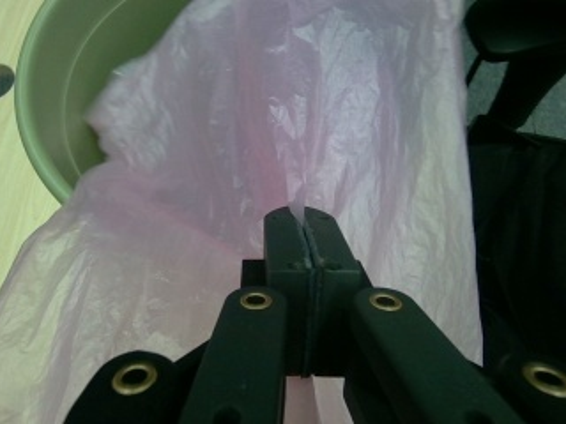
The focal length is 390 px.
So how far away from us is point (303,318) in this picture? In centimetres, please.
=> Approximately 8.3 cm.
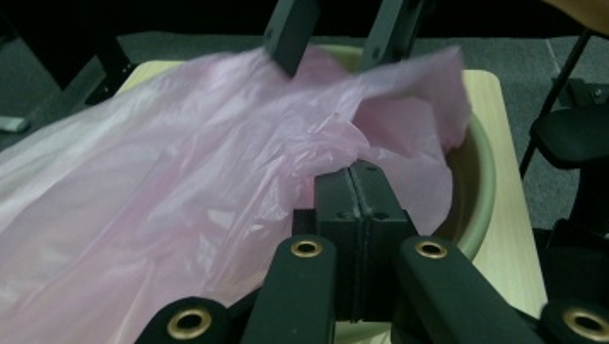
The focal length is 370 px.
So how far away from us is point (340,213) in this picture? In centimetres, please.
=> Approximately 8.9 cm.
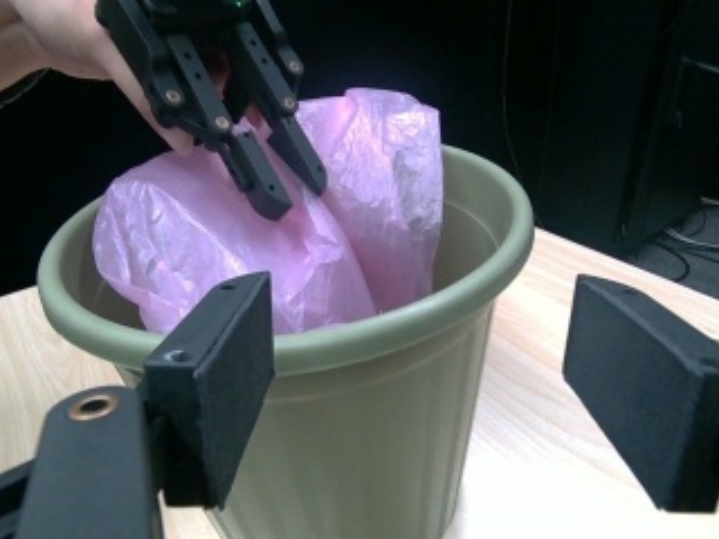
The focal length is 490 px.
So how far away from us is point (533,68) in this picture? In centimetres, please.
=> Approximately 155.4 cm.
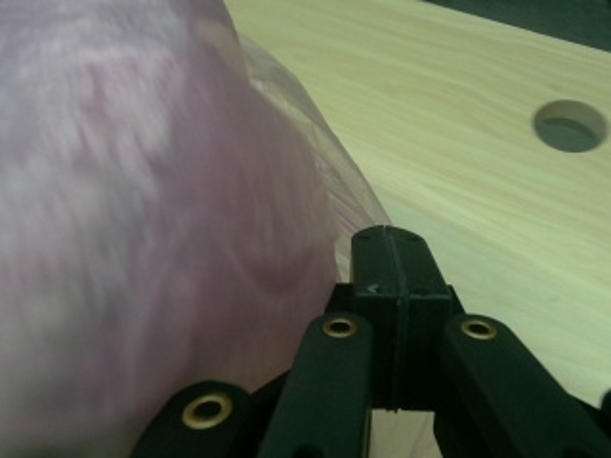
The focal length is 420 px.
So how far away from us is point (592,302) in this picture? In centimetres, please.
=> Approximately 21.6 cm.
